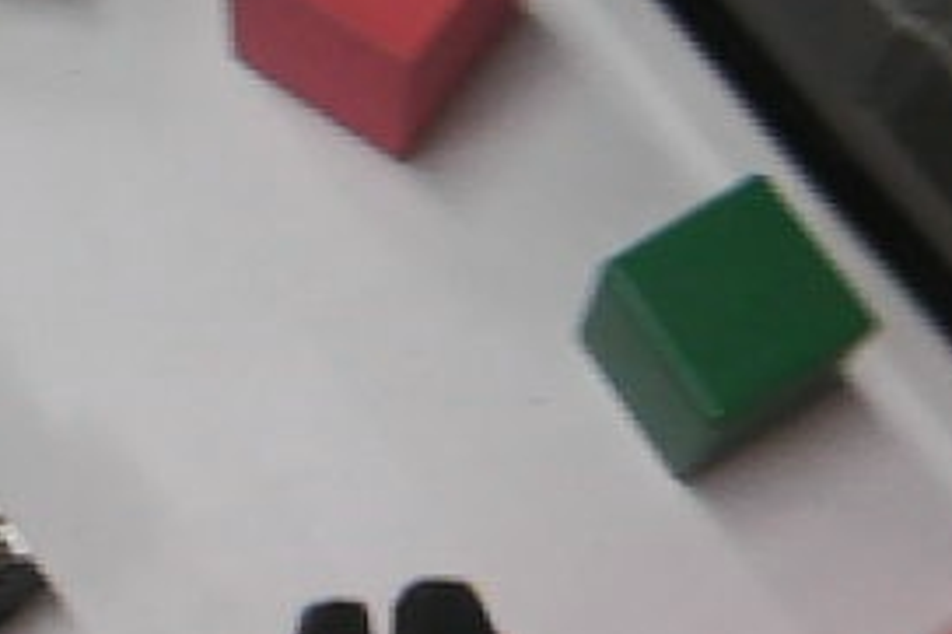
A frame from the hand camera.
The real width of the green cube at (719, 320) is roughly 2.4 inches.
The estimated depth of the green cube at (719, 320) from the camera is 15.9 inches.
